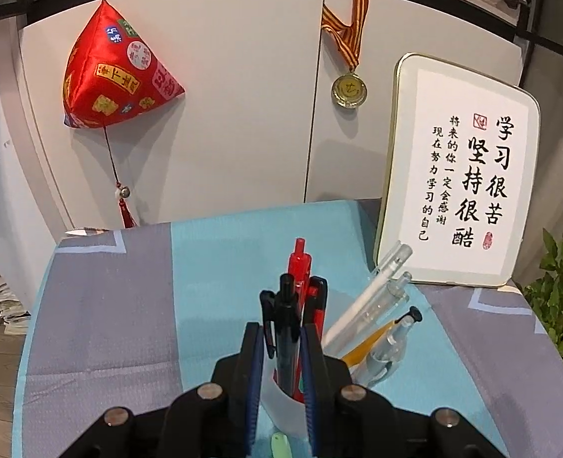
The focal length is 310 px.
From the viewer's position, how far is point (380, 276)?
16.0 cm

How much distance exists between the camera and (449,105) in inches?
10.25

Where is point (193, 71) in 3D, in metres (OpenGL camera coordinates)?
(-0.143, 0.259, -0.441)

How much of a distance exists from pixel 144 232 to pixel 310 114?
1.176 feet

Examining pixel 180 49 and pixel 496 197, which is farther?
pixel 180 49

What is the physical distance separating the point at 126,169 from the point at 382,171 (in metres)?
0.534

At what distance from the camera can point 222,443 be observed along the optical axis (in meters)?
0.061

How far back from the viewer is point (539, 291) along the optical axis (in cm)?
41.2

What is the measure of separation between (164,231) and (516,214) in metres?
0.427

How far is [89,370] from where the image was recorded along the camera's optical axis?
214 millimetres

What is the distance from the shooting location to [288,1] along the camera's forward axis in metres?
0.393

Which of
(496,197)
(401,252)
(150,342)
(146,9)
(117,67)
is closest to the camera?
(401,252)

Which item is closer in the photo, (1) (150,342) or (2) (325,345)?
(2) (325,345)

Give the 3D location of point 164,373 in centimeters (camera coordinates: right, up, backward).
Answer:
(-9.9, -11.9, -22.4)

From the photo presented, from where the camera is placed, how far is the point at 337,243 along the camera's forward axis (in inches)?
14.08

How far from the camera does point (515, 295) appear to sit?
300mm

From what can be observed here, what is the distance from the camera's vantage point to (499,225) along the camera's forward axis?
11.30 inches

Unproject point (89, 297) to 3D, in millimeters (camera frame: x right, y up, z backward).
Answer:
(-205, -68, -275)

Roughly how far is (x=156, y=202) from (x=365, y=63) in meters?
0.482

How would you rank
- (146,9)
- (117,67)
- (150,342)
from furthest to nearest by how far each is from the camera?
(146,9)
(117,67)
(150,342)

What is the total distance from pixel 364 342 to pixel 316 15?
49.1cm

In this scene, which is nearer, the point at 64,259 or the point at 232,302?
the point at 232,302

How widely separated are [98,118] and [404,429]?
0.436 meters
